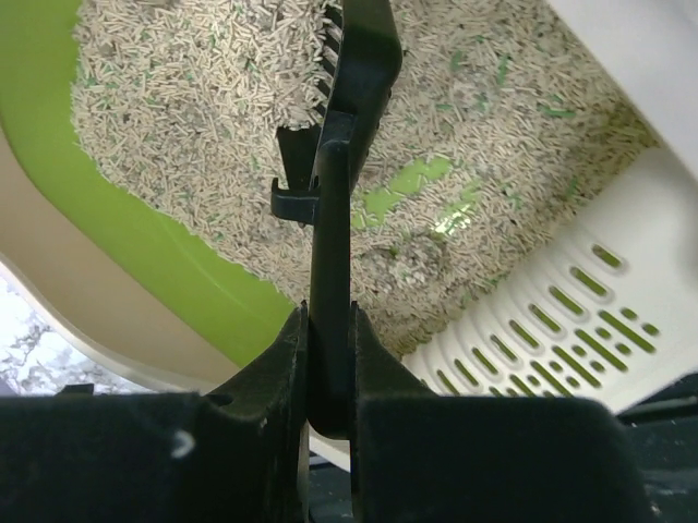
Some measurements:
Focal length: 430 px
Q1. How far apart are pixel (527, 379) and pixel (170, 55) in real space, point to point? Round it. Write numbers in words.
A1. Twenty-seven centimetres.

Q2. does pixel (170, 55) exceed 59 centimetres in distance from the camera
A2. No.

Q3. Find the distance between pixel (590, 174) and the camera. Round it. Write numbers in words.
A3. Twenty-two centimetres.

